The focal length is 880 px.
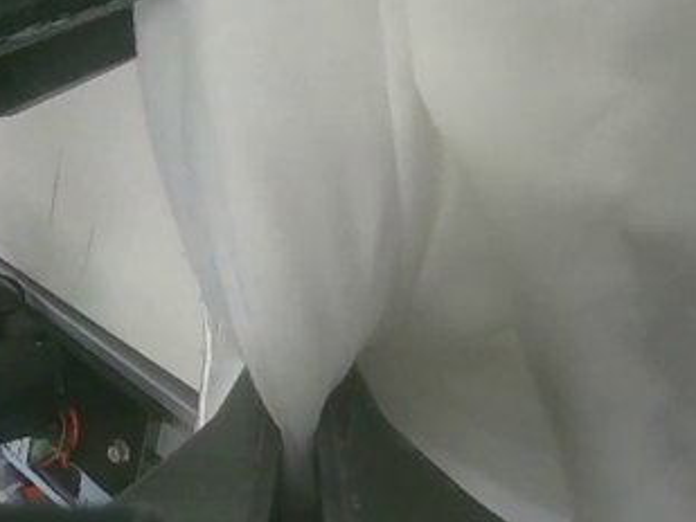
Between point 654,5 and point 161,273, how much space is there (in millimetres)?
298

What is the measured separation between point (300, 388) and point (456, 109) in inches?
8.64

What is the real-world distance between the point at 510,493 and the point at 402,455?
260 mm

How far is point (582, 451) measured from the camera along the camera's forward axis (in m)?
0.327

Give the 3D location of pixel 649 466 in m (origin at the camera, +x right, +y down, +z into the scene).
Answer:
(0.107, 0.073, 0.316)

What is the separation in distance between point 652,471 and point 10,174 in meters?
0.430

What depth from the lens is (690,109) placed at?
29.0 cm

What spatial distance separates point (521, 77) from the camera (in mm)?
313

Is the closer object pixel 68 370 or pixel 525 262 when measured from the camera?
pixel 525 262

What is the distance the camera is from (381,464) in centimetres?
9.2

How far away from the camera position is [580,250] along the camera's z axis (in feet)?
1.021

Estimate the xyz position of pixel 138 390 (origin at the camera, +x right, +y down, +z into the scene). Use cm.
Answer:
(-11.7, 7.2, 48.8)

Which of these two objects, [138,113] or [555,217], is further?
[138,113]

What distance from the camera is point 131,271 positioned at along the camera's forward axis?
0.503 metres

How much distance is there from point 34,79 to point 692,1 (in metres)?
0.204

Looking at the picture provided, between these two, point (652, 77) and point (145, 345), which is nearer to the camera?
point (652, 77)

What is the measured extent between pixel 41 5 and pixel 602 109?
0.675 ft

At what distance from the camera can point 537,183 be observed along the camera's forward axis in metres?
0.314

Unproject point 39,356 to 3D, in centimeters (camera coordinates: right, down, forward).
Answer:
(-18.5, 5.7, 51.8)

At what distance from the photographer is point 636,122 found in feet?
0.977

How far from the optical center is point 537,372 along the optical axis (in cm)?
33.0
